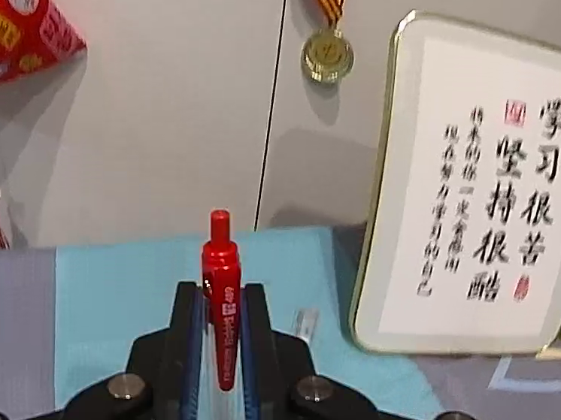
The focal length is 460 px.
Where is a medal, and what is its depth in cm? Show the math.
Location: (325, 51)
Opposite edges: (309, 38), (344, 76)
Size in the image = √((344 - 309)² + (76 - 38)²) = 52 px
True size ≈ 6.3 cm
Depth = focal length × true size / size in the image = 460 × 6.3 / 52 = 55.7 cm
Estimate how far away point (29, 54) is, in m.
0.409
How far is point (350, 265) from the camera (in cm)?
38.6
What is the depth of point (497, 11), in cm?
54.7
